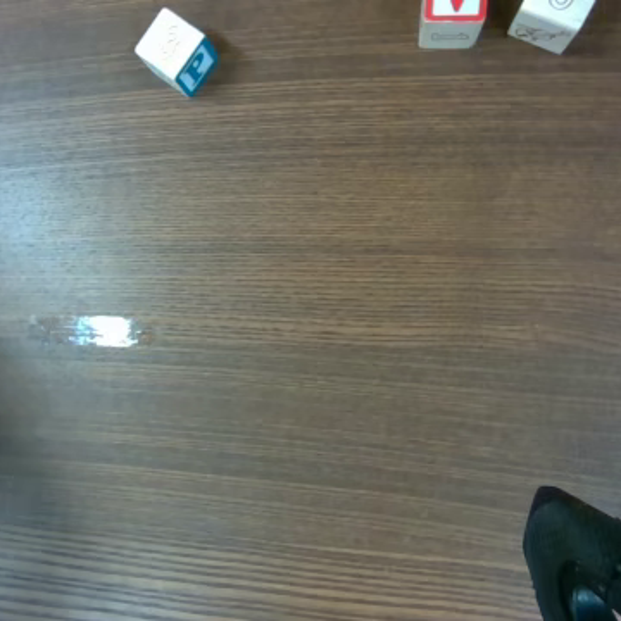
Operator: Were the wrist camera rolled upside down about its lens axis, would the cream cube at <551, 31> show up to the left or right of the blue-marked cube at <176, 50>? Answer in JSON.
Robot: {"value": "left"}
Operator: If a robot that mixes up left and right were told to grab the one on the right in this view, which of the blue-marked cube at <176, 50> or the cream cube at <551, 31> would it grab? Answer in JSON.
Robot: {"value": "the blue-marked cube"}
